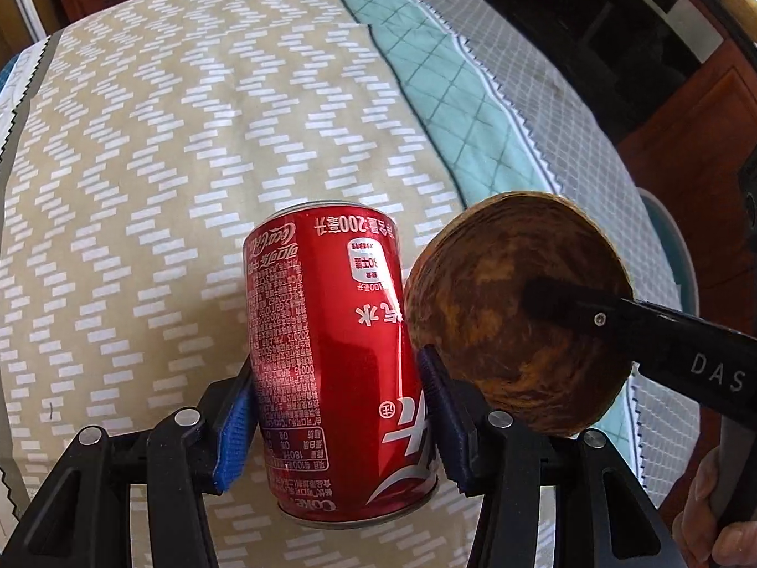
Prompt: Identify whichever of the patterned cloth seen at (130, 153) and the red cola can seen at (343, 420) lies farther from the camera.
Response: patterned cloth

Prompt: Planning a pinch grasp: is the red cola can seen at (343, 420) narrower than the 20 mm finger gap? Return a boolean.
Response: False

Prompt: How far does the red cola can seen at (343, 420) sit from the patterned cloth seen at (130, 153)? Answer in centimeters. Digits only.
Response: 17

